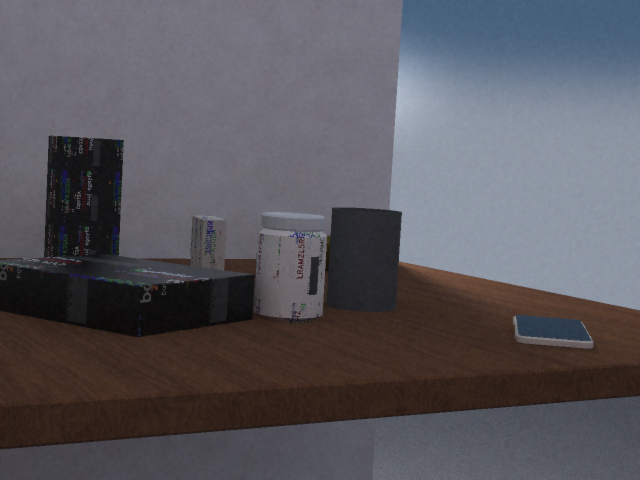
Q1. What distance separates pixel 96,327 from the camera?
A1. Approx. 96.5 cm

Q2. What distance separates the jar at 290,267 from the camera?
A2. Approx. 105.6 cm

Q3. What distance separates the box at 83,196 from the camera?
A3. Approx. 133.4 cm

Q4. What distance separates pixel 23,169 from the camera?
A4. Approx. 152.5 cm

Q5. What distance separates the mug at 363,259 from the camera?
A5. Approx. 117.4 cm

Q6. What distance separates pixel 203,275 from the camera?
A6. Approx. 103.6 cm

